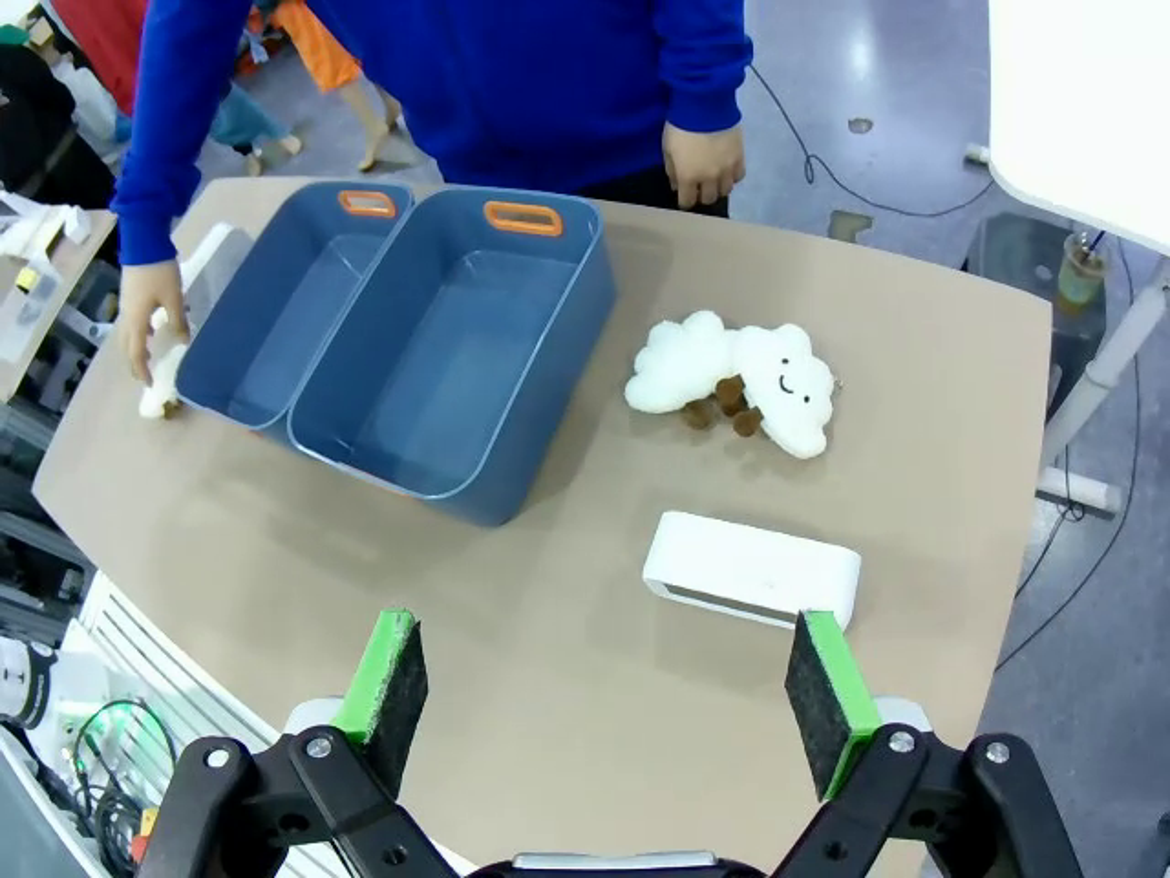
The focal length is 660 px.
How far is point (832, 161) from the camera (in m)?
1.709
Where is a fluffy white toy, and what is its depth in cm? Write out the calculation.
Pixel: (684, 357)
Endpoints: (632, 376), (729, 349)
Size in pixels = √((729 − 632)² + (376 − 349)²) = 101 px
True size ≈ 8.0 cm
Depth = focal length × true size / size in pixels = 660 × 8.0 / 101 = 52.3 cm
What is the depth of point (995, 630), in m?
0.398
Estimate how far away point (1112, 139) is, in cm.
52.8
